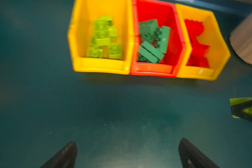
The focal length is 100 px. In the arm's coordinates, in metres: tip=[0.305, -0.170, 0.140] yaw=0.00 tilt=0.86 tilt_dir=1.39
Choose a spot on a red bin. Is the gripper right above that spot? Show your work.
Red bin: pixel (154, 68)
Spot straight below the gripper: (114, 129)
Offset right in the image ≈ 0.085 m
Offset up in the image ≈ 0.124 m
Image right, in the arm's axes = (cos(yaw), sin(yaw)) = (cos(0.00), sin(0.00)) = (1.000, 0.000)
Image up, in the arm's axes = (-sin(yaw), cos(yaw)) = (0.000, 1.000)
Move = offset right × image right + offset up × image up = 0.085 × (1.000, 0.000) + 0.124 × (0.000, 1.000) = (0.085, 0.124) m
Goal = tip + move = (0.305, -0.170) + (0.085, 0.124) = (0.390, -0.046) m
Length of the move = √(0.085² + 0.124²) = 0.150 m
Lined up (within 0.02 m)? 0.150 ≥ 0.02, so no
